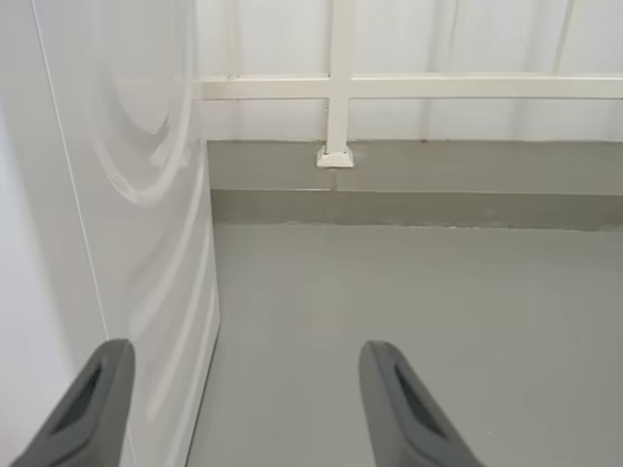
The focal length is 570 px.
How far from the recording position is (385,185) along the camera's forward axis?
42.76 inches

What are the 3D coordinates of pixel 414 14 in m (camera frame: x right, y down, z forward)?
(0.179, -0.394, 1.085)

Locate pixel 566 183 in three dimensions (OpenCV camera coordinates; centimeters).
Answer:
(45.3, -8.8, 111.2)

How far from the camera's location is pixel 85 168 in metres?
0.32

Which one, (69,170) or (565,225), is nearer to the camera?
(69,170)

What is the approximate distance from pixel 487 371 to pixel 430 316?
0.396 ft

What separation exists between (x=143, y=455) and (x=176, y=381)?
12.3 centimetres

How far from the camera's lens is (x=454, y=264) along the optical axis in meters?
0.98

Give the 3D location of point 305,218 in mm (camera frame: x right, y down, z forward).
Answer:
(-15, -27, 1082)

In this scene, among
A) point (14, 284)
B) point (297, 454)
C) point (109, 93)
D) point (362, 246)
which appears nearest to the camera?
point (14, 284)

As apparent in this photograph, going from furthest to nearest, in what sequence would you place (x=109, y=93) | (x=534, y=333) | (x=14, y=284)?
(x=534, y=333) > (x=109, y=93) > (x=14, y=284)

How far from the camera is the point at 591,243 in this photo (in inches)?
40.68

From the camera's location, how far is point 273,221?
108.8cm

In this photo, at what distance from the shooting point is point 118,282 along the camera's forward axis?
382 millimetres

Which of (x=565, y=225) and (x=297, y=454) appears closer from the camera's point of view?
(x=297, y=454)

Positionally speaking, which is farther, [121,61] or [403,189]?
[403,189]

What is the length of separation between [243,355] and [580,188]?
69.5 centimetres

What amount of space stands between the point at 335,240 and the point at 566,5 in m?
0.58

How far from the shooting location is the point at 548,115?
1.25 meters

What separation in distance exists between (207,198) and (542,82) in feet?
2.29

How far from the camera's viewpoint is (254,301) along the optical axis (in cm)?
87.4

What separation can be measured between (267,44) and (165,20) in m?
0.62

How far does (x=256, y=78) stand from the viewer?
1053 mm
